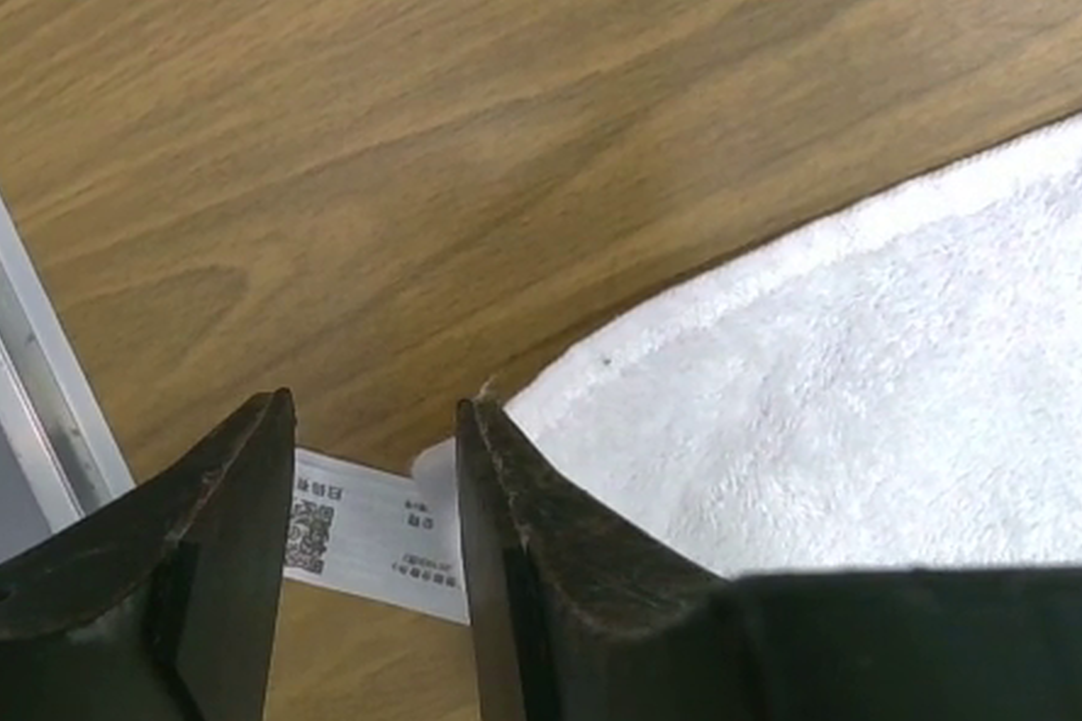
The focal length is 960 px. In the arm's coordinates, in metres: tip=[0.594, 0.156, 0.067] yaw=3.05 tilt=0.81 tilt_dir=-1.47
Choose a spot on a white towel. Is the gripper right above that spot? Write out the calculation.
White towel: at (929, 381)
Spot straight below the gripper: (419, 371)
Gap right in the image ≈ 0.092 m
Gap up in the image ≈ 0.000 m
Image right, in the arm's axes = (cos(yaw), sin(yaw)) = (cos(3.05), sin(3.05)) = (-0.996, 0.091)
Image up, in the arm's axes = (-sin(yaw), cos(yaw)) = (-0.091, -0.996)
Move = gap right × image right + gap up × image up = 0.092 × (-0.996, 0.091) + 0.000 × (-0.091, -0.996) = (-0.092, 0.008) m
New position = tip + move = (0.594, 0.156) + (-0.092, 0.008) = (0.502, 0.164) m
Distance to move = √((-0.092)² + 0.008²) = 0.092 m
Lined up (within 0.02 m)? 0.092 ≥ 0.02, so no
